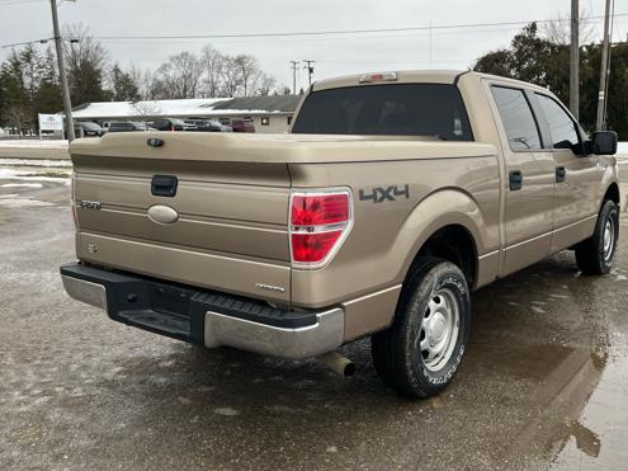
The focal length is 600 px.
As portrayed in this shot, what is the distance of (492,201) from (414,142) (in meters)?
0.84

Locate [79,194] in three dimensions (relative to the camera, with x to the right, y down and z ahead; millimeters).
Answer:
(-1422, -248, 3742)

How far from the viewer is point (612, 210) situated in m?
6.23

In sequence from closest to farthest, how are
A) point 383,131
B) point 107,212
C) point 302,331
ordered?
point 302,331
point 107,212
point 383,131

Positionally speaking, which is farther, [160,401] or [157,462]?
[160,401]

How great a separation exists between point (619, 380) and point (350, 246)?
2.16 m

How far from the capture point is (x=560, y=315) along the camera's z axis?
502 centimetres

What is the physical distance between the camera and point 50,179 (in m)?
17.9

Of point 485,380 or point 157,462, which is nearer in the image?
point 157,462

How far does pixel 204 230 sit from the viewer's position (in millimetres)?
3011

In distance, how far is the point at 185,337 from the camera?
3.08 metres

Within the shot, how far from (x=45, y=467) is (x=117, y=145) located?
166 centimetres

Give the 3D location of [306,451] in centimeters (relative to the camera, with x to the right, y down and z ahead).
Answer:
(-4, 107, 304)

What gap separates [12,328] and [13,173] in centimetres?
1686

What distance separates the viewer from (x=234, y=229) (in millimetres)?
2885

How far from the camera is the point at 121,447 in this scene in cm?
312

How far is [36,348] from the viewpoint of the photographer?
454cm

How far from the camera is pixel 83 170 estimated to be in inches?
147

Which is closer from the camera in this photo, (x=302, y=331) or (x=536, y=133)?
(x=302, y=331)

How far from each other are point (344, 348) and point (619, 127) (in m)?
36.6

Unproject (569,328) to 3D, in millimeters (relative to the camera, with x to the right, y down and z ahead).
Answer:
(2023, 734, 4710)

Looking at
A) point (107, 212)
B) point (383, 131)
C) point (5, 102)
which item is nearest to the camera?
point (107, 212)

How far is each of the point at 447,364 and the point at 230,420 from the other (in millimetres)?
1311
